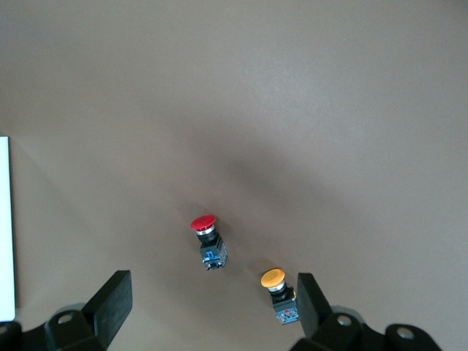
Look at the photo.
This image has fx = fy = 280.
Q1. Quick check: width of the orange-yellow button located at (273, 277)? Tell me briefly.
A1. Looks like 0.037 meters.

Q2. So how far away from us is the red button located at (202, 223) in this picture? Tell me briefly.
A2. 0.420 meters, roughly.

